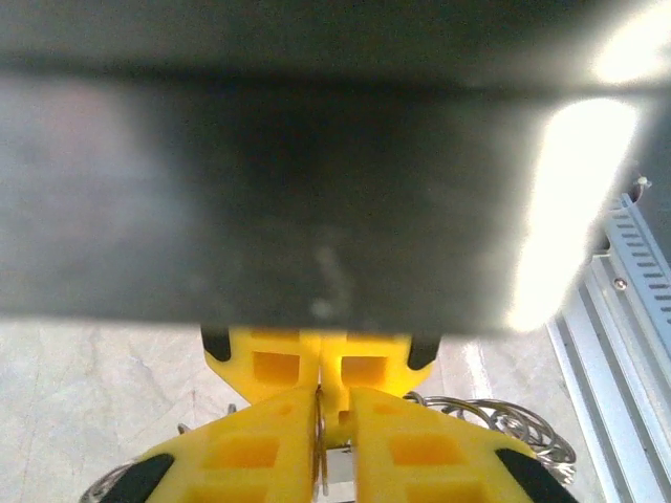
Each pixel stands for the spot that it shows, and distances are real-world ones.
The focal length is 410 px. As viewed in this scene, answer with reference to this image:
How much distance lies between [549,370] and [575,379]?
1.9 cm

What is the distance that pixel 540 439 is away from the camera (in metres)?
0.287

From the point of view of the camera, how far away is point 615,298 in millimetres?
349

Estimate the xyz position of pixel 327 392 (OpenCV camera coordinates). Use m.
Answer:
(0.000, 0.031, 0.093)

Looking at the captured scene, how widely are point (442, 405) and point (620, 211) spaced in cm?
27.4

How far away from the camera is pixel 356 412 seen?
7.6 cm

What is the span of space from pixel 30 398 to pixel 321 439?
306 millimetres

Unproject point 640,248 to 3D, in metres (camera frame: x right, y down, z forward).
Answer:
(0.287, -0.004, 0.377)

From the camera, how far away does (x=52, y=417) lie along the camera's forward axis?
0.292 metres

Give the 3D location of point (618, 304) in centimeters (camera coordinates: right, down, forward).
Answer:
(24.5, 4.4, 34.5)

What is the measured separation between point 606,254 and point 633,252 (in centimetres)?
2.6

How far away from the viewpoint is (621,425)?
0.961 feet

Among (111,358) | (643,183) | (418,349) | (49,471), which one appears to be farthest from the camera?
(643,183)

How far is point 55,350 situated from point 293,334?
31.5cm

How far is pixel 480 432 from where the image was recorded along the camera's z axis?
6.9 centimetres

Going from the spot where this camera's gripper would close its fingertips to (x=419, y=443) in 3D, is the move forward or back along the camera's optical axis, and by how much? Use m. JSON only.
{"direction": "back", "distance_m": 0.021}

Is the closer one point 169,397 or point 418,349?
point 418,349

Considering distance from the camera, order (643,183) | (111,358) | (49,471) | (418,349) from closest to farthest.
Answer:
(418,349)
(49,471)
(111,358)
(643,183)

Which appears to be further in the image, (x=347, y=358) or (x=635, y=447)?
(x=635, y=447)

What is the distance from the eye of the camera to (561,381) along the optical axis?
0.310 metres

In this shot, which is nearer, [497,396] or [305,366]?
[305,366]

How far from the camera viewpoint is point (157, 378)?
309 mm

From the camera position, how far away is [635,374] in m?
0.313

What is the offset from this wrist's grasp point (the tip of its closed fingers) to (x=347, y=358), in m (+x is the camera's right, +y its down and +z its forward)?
(0.003, -0.010, 0.004)

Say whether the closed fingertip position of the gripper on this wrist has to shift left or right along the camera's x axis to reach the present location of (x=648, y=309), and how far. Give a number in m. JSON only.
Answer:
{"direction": "right", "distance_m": 0.268}

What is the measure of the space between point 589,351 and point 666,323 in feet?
0.251

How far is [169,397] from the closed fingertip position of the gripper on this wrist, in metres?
0.250
